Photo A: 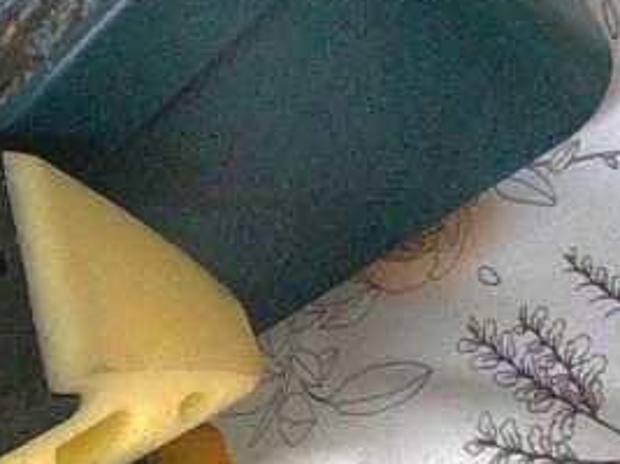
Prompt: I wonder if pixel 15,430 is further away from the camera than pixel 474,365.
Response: No

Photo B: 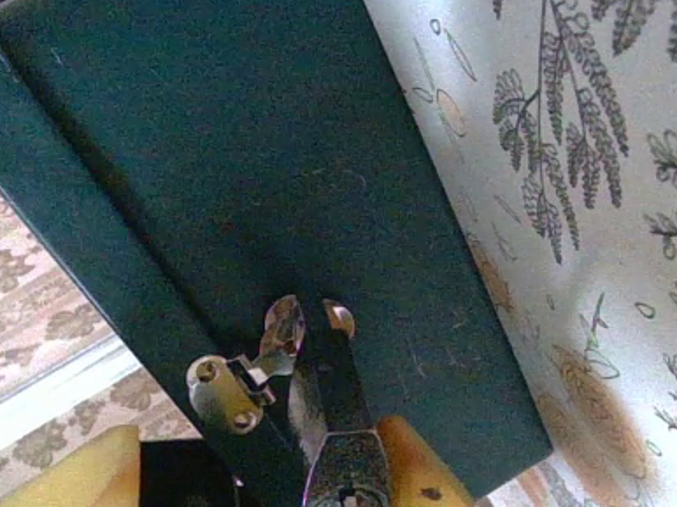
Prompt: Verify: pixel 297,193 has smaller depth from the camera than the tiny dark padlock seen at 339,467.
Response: No

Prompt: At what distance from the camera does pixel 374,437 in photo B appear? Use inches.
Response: The z-distance from the camera to pixel 374,437 in photo B is 4.1 inches.

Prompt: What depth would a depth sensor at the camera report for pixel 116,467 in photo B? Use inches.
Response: The camera sees pixel 116,467 in photo B at a depth of 3.5 inches.

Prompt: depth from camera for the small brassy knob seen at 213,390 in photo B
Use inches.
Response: The depth of the small brassy knob seen at 213,390 in photo B is 5.3 inches.

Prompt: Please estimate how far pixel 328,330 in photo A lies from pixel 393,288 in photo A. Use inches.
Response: distance from pixel 328,330 in photo A to pixel 393,288 in photo A is roughly 0.6 inches

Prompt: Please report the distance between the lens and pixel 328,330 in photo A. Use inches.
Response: Pixel 328,330 in photo A appears at a camera distance of 6.9 inches.

